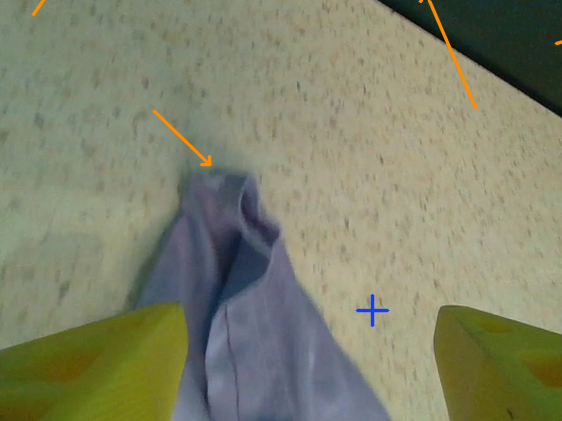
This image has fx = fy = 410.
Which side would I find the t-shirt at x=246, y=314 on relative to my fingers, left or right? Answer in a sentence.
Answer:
Aligning the TCP with the t-shirt at x=246, y=314 requires a shift to the left.
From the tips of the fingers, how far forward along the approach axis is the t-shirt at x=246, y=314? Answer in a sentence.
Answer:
Along the tool axis, the t-shirt at x=246, y=314 sits beyond the tool tip by 2.5 inches.
